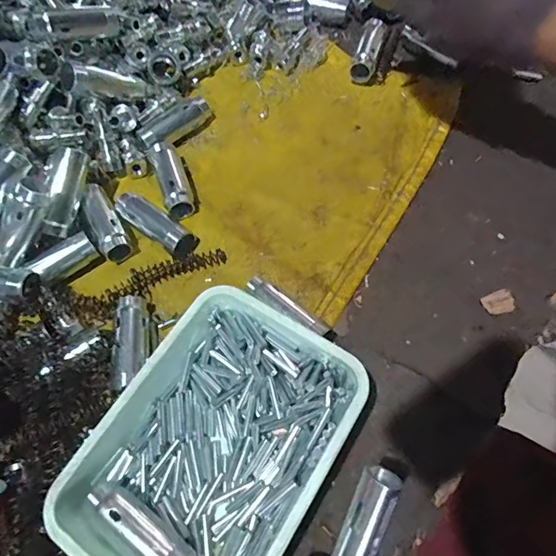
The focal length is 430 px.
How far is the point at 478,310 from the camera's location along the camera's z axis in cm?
31.9

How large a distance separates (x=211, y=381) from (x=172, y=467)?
2.28 inches

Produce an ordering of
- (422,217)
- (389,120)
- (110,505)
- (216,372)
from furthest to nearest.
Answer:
(389,120) > (422,217) > (216,372) > (110,505)

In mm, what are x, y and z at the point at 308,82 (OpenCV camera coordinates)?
(30, -192, 427)

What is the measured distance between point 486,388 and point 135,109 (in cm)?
37.6

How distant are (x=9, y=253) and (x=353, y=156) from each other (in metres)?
0.291

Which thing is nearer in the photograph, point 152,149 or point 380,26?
point 152,149

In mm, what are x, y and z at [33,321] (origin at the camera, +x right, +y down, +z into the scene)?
(-170, 30, 303)

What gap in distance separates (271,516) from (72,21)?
40.8cm

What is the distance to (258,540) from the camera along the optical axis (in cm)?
25.1

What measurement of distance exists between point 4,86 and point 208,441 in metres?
0.324

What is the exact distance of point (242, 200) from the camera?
373 millimetres

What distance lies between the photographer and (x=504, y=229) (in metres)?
0.347

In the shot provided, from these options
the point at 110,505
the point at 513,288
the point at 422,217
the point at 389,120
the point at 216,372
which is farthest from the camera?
the point at 389,120

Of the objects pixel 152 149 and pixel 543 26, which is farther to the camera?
pixel 152 149

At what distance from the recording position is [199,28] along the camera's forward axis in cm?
42.6

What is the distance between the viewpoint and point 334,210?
36.1 centimetres

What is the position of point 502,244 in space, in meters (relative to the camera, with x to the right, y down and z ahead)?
(0.177, -0.026, 0.342)

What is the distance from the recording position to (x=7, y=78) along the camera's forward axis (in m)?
0.352

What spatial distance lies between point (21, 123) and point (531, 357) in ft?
3.041

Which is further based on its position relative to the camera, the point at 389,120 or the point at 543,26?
the point at 389,120

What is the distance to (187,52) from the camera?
42.8 cm

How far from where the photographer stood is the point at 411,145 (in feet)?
1.262
